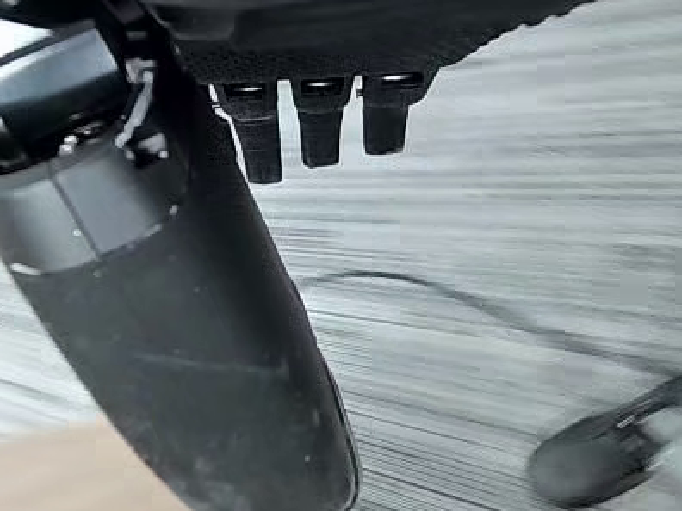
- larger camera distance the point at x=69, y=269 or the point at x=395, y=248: the point at x=395, y=248
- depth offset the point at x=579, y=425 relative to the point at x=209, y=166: 51 cm
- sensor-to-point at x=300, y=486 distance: 9 cm
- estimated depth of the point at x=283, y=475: 8 cm
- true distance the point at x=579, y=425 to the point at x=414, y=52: 58 cm
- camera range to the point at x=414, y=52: 7 cm
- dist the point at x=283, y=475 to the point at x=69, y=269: 5 cm
